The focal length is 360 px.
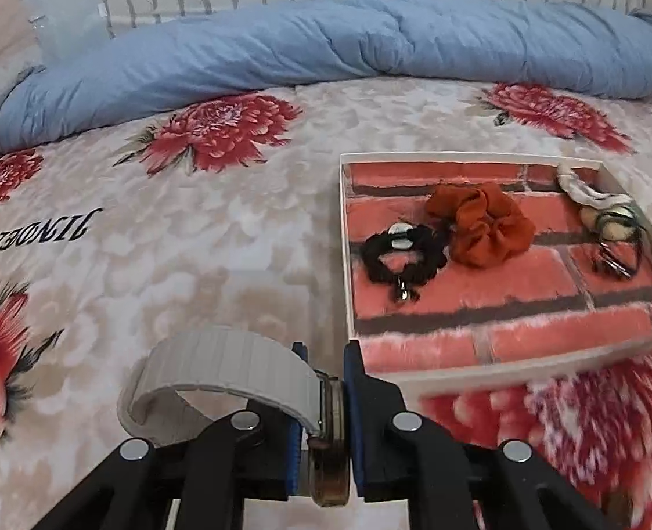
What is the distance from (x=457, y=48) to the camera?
0.545 meters

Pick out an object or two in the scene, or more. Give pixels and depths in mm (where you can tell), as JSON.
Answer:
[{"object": "black scrunchie", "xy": [403, 258], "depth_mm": 292}, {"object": "floral bed", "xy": [151, 244], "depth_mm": 333}, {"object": "watch", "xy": [325, 435], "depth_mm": 86}, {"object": "orange scrunchie", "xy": [482, 223], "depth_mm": 274}, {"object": "tray", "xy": [345, 244]}]

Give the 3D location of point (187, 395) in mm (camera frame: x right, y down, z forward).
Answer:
(-90, 84, 209)

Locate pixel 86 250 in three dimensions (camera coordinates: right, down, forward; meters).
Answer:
(-0.271, -0.016, 0.341)

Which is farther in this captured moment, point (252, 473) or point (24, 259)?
point (24, 259)

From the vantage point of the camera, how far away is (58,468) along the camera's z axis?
17.7cm

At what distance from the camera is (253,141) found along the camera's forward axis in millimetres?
466

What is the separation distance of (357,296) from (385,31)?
0.531 m

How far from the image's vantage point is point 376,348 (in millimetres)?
240

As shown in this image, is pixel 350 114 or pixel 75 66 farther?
pixel 75 66

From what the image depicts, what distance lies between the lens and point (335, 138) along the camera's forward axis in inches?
17.62

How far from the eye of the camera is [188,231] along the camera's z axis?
34.1 cm

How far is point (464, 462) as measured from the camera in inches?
2.48

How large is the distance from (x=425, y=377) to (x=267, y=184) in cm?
27.8

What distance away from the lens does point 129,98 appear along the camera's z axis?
568mm

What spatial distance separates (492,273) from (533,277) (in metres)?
0.039

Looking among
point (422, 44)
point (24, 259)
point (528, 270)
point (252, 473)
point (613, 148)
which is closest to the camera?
point (252, 473)

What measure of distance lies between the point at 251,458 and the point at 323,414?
2.6cm
